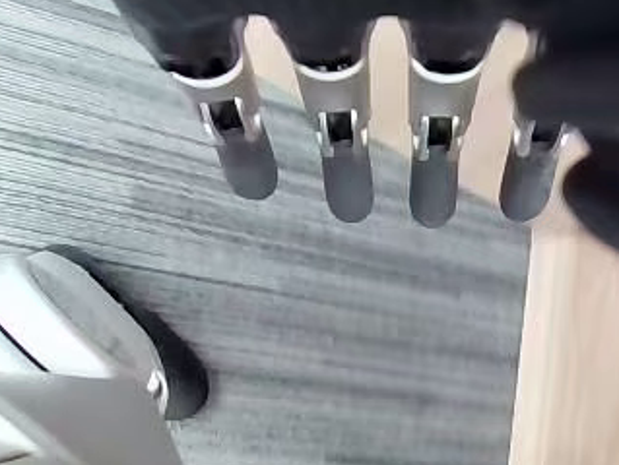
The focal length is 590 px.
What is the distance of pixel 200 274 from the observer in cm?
59.7

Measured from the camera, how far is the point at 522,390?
0.63 meters

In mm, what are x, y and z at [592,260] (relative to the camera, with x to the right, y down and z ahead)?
(316, 28, 620)

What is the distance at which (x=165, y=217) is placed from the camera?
0.60 m

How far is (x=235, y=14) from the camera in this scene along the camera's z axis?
85 millimetres

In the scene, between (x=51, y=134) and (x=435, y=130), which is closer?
(x=435, y=130)

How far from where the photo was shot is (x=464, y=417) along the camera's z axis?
0.62 m

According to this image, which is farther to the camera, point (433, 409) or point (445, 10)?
point (433, 409)

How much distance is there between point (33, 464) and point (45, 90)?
0.52 meters

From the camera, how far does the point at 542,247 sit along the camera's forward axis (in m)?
0.66

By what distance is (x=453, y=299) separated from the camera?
645mm

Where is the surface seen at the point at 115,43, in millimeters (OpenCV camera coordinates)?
(-175, -171, 629)

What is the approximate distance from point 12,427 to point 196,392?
16.27 inches

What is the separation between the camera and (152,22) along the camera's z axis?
0.09m

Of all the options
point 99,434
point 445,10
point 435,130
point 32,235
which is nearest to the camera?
point 445,10

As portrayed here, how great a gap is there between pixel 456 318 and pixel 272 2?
1.973 ft

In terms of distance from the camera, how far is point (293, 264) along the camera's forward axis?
0.62 m

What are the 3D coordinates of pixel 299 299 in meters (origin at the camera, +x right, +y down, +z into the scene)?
(-0.009, 0.069, 0.610)

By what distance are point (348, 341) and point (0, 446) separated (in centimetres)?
47.5

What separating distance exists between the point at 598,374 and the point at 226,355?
400 mm

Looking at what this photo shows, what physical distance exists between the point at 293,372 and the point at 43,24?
39.0 centimetres

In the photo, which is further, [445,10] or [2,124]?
[2,124]

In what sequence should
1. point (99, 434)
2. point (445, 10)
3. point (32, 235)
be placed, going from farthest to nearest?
point (32, 235)
point (99, 434)
point (445, 10)
